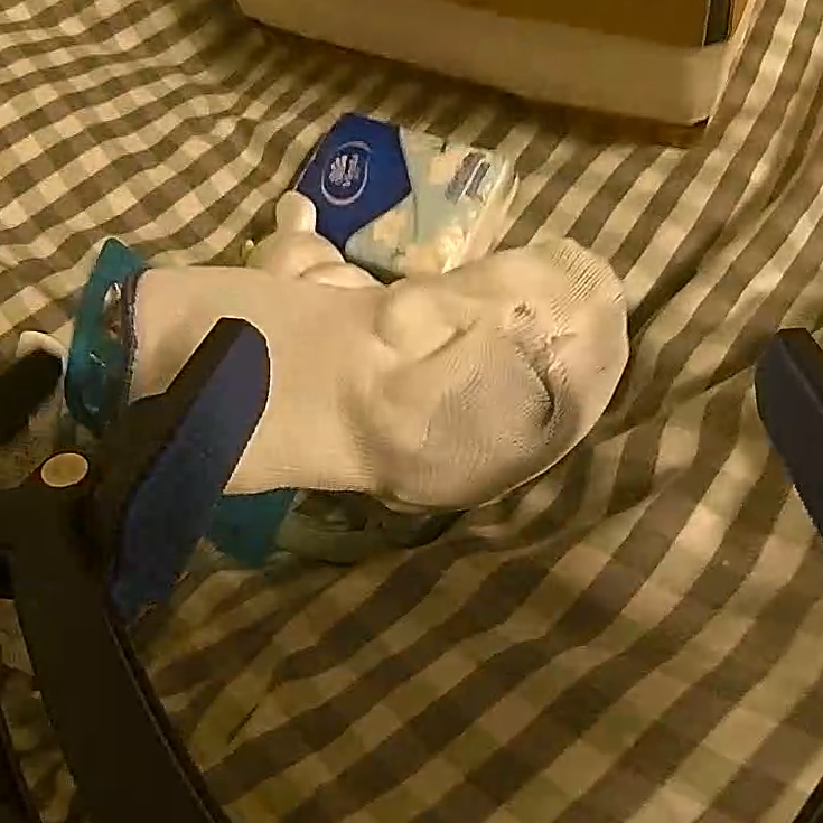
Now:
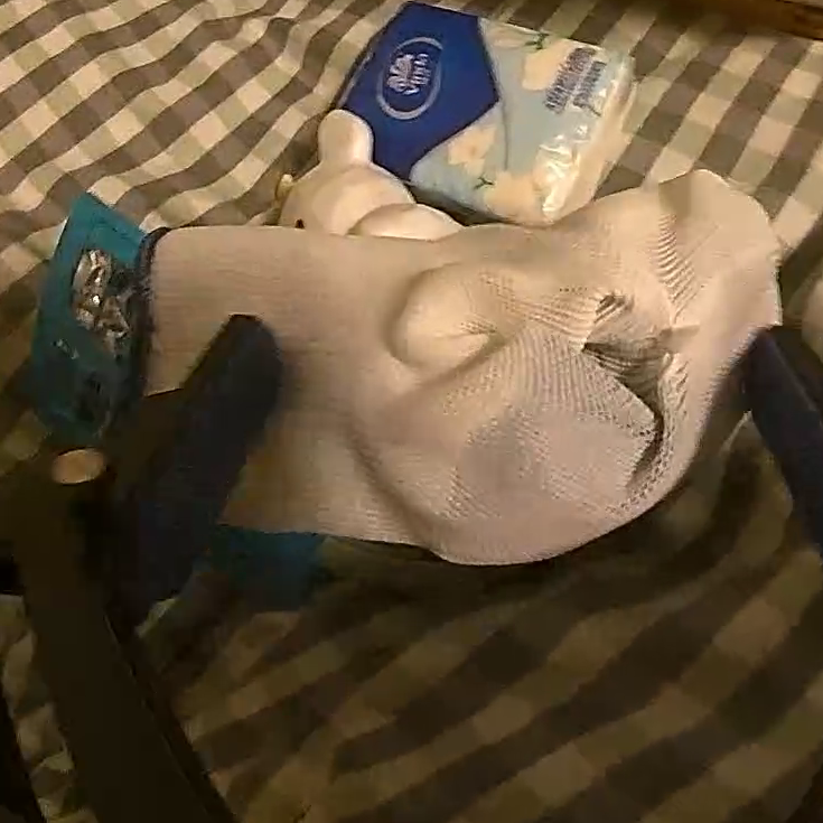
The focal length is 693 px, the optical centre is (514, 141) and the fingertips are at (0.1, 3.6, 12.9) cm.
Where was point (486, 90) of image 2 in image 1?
[402, 184]
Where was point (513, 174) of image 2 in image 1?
[419, 246]
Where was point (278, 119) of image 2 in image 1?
[243, 200]
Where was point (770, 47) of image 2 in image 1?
[629, 152]
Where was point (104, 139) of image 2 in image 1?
[105, 208]
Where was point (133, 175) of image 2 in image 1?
[129, 236]
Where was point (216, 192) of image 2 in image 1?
[193, 253]
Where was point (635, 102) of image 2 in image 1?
[517, 193]
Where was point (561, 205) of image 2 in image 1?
[455, 270]
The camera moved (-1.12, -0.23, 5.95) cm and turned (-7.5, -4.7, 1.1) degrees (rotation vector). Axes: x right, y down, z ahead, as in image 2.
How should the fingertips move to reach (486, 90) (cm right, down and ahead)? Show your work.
Same point in image 1: (402, 184)
Lens distortion: small
Without the rotation = (402, 184) rotated by (7.5, 4.7, -1.1) degrees = (460, 95)
Parallax in x = 460 - 486 = -26 px
Pixels from centre = 460 - 514 = -54 px
Depth = (focal length * move right - pixels from centre * move ahead) / parallax = (693 * (-1.12) - (-54) * 5.95) / (-26) = (-776.16 - (-321.3)) / (-26) = -454.86 / (-26) = 17.5 cm
Right of the camera = (x - centre x) * depth / focal length = (486 - 514) * 17.5 / 693 = -0.7 cm
Down from the camera = (y - centre y) * depth / focal length = (90 - 141) * 17.5 / 693 = -1.3 cm
Offset = (right, down, depth) - fingertips = (-0.7, -1.3, 17.5) - (0.1, 3.6, 12.9) = (-0.8, -4.9, 4.6) cm
Between the fingers? no
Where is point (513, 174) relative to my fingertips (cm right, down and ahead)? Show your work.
Same point in image 1: (419, 246)
Lens distortion: small
Without the rotation = (419, 246) rotated by (7.5, 4.7, -1.1) degrees = (478, 155)
Parallax in x = 478 - 513 = -35 px
Pixels from centre = 478 - 514 = -36 px
Depth = (focal length * move right - pixels from centre * move ahead) / parallax = (693 * (-1.12) - (-36) * 5.95) / (-35) = (-776.16 - (-214.2)) / (-35) = -561.96 / (-35) = 16.1 cm
Right of the camera = (x - centre x) * depth / focal length = (513 - 514) * 16.1 / 693 = 0.0 cm
Down from the camera = (y - centre y) * depth / focal length = (174 - 141) * 16.1 / 693 = 0.8 cm
Offset = (right, down, depth) - fingertips = (0.0, 0.8, 16.1) - (0.1, 3.6, 12.9) = (-0.1, -2.8, 3.2) cm
Between the fingers? no
